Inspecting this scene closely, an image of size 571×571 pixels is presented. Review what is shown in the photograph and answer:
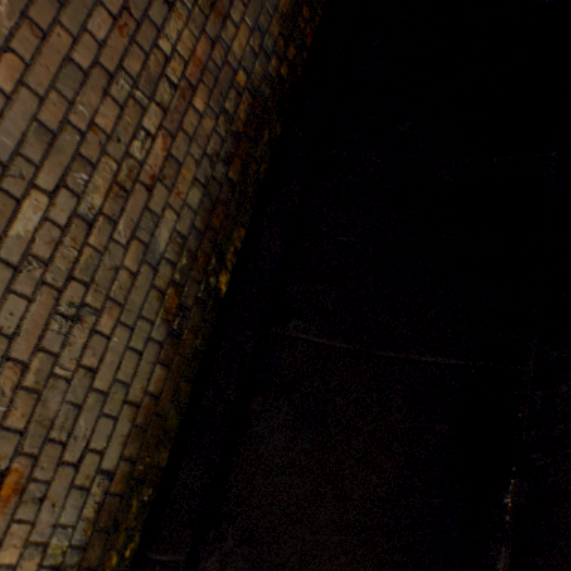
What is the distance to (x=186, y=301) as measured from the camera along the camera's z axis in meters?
2.46

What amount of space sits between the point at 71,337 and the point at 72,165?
693 millimetres

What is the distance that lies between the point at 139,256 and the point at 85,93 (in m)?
0.69

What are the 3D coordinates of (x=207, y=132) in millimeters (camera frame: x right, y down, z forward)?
(-409, -781, 2622)

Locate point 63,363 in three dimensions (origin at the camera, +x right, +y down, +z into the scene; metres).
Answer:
(-0.90, 0.33, 1.93)

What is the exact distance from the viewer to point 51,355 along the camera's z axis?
1.90 meters

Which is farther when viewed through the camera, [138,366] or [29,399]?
[138,366]

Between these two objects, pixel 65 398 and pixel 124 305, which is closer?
pixel 65 398

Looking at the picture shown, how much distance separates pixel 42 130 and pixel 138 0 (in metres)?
0.82

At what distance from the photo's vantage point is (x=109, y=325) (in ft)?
6.92

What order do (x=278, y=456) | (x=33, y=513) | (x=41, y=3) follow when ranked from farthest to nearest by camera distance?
(x=278, y=456), (x=41, y=3), (x=33, y=513)

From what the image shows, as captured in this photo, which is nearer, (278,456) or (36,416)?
(36,416)

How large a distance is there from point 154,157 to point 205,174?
1.07 ft

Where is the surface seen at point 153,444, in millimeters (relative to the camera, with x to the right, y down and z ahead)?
(-640, 782, 2259)

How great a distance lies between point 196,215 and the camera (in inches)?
100

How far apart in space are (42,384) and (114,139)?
1.08 metres

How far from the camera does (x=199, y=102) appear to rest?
2.59 m

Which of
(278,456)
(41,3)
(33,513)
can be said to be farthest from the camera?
(278,456)

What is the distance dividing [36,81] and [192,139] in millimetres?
775

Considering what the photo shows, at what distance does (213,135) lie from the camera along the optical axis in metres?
2.66

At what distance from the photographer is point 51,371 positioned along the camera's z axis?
1891 mm

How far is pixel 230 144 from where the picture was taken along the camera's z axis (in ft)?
9.08

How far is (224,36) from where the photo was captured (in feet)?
9.03
